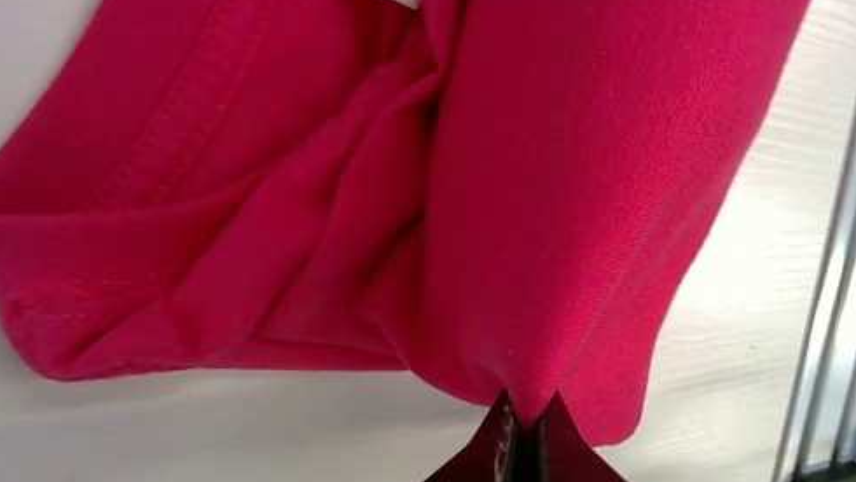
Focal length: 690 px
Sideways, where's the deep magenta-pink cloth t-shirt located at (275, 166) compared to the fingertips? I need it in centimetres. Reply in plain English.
I need to move sideways to line up with the deep magenta-pink cloth t-shirt located at (275, 166), and the move is 5.9 centimetres left.
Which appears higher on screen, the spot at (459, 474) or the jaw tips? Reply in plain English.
The jaw tips are higher in the picture.
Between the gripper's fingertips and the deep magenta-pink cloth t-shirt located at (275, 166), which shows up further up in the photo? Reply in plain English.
The deep magenta-pink cloth t-shirt located at (275, 166) is further up in the photo.
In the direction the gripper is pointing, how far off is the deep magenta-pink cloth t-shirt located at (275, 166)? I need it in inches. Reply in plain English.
Along the tool axis, the deep magenta-pink cloth t-shirt located at (275, 166) sits beyond the tool tip by 1.9 inches.
